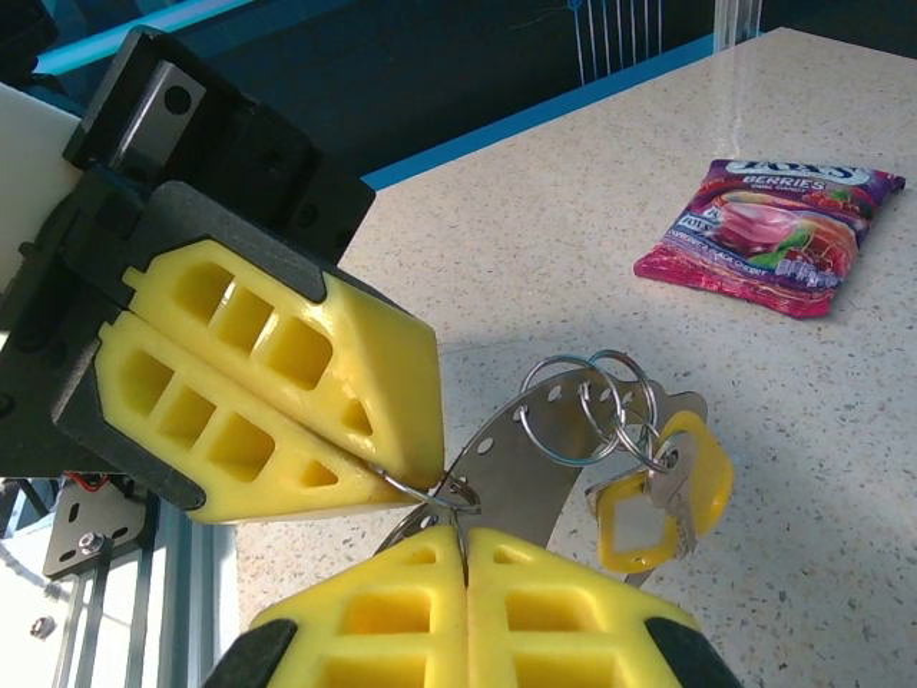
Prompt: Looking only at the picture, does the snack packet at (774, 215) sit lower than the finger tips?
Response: No

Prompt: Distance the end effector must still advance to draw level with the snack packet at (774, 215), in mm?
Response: 314

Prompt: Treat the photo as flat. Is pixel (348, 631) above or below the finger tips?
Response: Below

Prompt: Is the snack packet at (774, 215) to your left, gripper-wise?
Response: No

